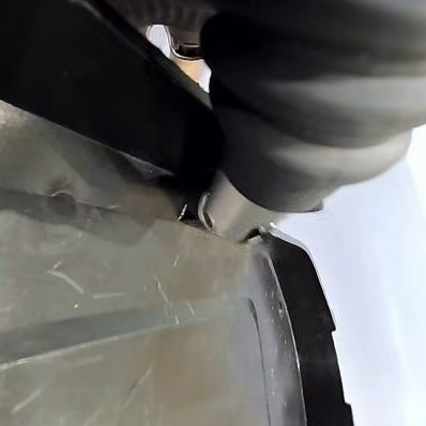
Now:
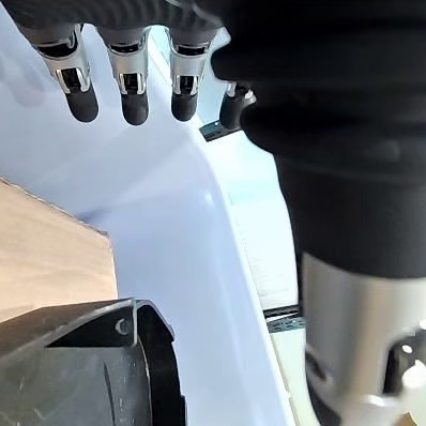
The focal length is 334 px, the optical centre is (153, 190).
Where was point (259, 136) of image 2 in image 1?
on the gripper
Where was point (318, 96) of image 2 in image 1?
on the gripper
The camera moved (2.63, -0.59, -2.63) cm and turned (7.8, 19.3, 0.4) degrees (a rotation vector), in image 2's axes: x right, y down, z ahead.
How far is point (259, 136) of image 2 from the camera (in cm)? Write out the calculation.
Match in image 1: it moves with the camera, so can't triangulate
Depth by eye ≈ 6.7 cm
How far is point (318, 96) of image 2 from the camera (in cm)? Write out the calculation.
Match in image 1: it moves with the camera, so can't triangulate
Depth by eye ≈ 5.4 cm
